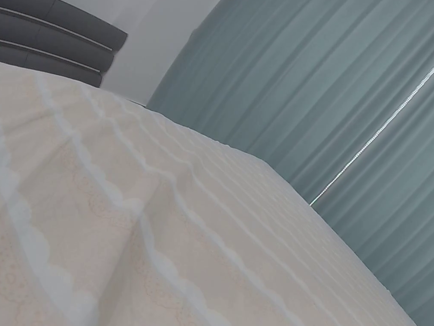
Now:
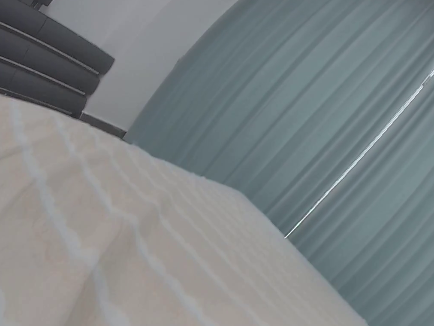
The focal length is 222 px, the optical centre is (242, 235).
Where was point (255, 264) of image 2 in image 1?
[285, 227]
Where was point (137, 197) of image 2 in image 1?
[169, 157]
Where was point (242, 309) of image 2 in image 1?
[278, 266]
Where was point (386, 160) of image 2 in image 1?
[412, 128]
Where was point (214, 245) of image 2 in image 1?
[246, 205]
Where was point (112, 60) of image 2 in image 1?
[125, 35]
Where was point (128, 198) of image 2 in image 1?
[162, 158]
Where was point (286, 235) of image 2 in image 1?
[310, 204]
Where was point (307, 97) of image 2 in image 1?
[329, 63]
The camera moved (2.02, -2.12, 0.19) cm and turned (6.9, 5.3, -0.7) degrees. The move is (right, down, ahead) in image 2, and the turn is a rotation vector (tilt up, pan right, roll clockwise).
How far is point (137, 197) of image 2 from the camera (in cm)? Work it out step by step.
In image 1: (169, 157)
Lens distortion: too large to triangulate
Depth by eye: about 29.5 cm
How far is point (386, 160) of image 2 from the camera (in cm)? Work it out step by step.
In image 1: (412, 128)
Lens distortion: too large to triangulate
Depth by eye: about 118.1 cm
